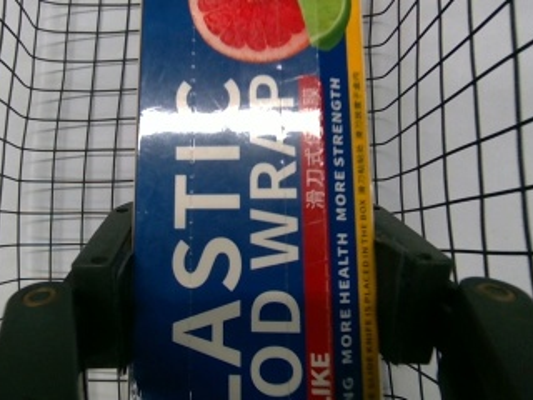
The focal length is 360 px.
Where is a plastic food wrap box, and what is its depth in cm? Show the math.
Location: (255, 329)
Edges: (135, 200), (370, 200)
Size in the image = 370 - 135 = 235 px
True size ≈ 4.2 cm
Depth = focal length × true size / size in the image = 360 × 4.2 / 235 = 6.4 cm
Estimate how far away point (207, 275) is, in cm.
6.4
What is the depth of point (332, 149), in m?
0.063
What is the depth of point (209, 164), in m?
0.064
